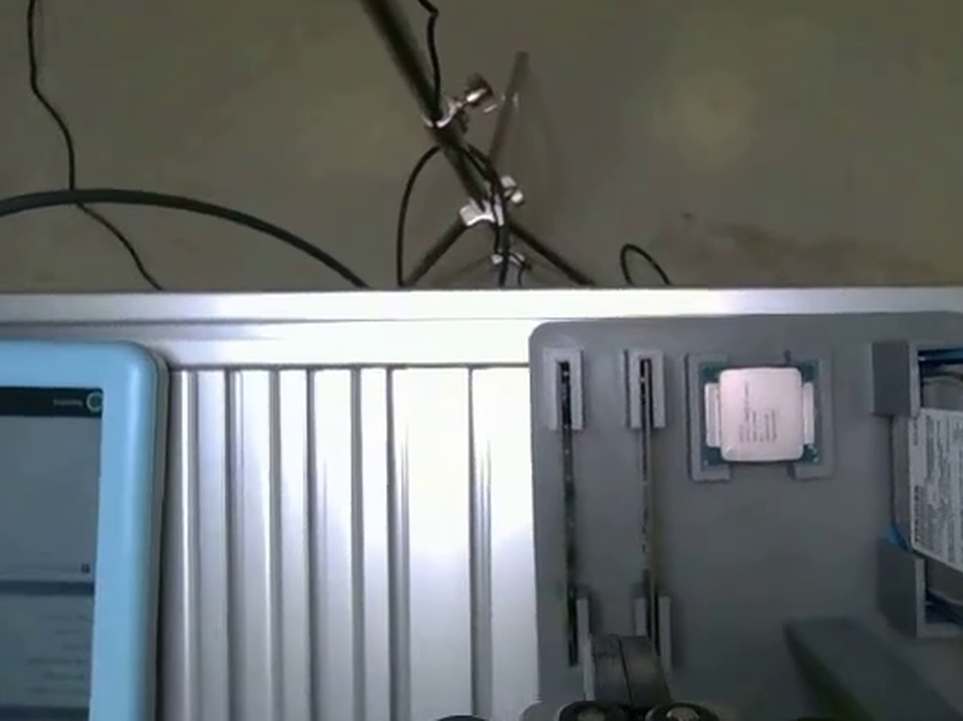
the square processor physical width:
5.0 centimetres
